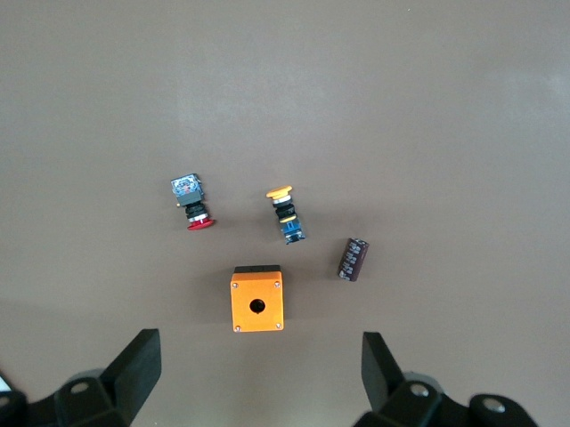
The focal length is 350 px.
### Is the dark cylinder narrow enough for a parallel gripper with a 2 cm stroke? True or false?
false

### Tell me if the red-capped button seen at (x=191, y=205) is up or down from the orange box seen at (x=256, y=300) in this photo.
up

### For reaching the yellow-capped button seen at (x=287, y=216), does the orange box seen at (x=256, y=300) go up or down in the picture?
up

### Could you check if the yellow-capped button seen at (x=287, y=216) is to the left or right of the red-capped button seen at (x=191, y=205) in this image?
right

### Reply with right or left: which side of the dark cylinder is the orange box seen at (x=256, y=300) on in the image?
left

